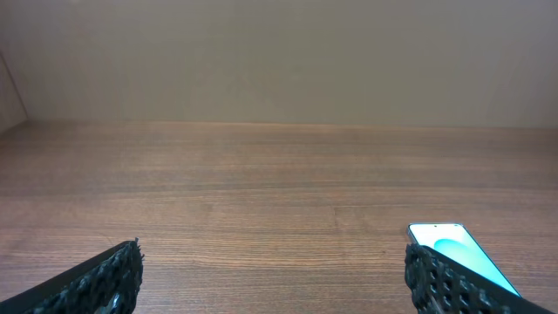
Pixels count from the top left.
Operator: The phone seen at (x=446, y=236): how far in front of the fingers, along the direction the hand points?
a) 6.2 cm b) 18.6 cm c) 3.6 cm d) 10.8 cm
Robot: b)
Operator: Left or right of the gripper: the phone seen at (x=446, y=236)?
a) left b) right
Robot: b)
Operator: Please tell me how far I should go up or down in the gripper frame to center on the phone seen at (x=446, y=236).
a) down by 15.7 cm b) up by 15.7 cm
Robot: a)
